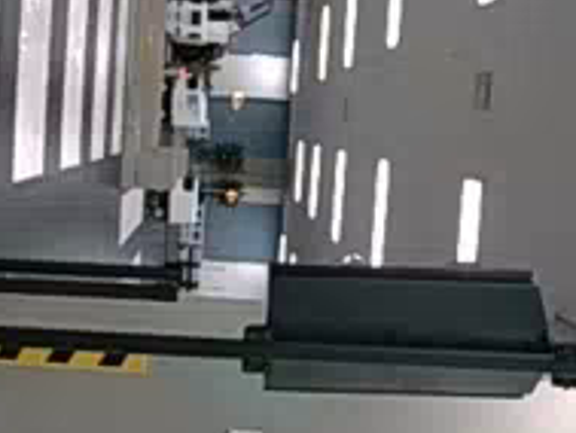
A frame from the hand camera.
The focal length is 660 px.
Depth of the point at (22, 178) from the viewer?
approx. 308.8 cm
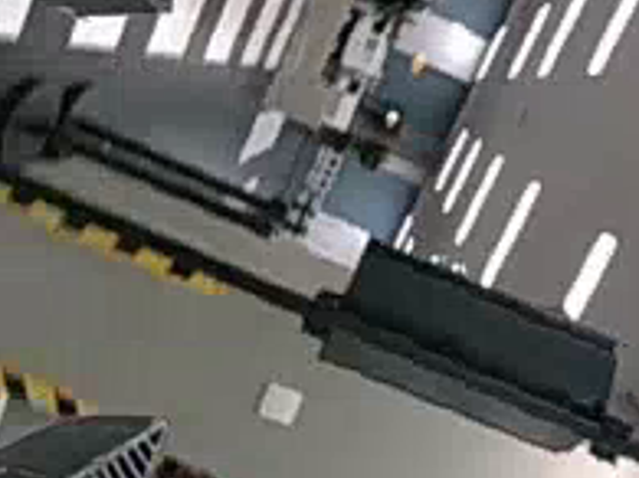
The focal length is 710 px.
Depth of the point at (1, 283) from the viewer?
approx. 239.7 cm
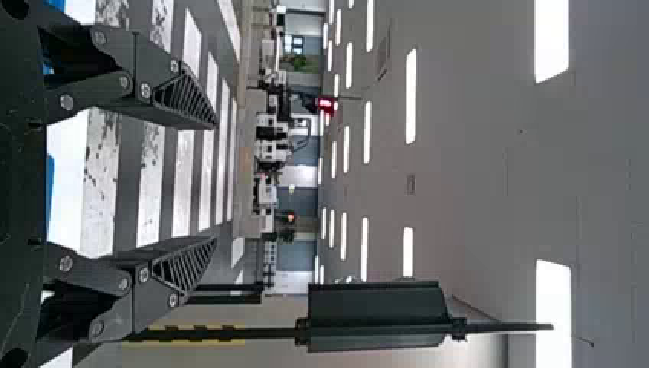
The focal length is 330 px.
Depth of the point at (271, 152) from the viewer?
approx. 811.9 cm
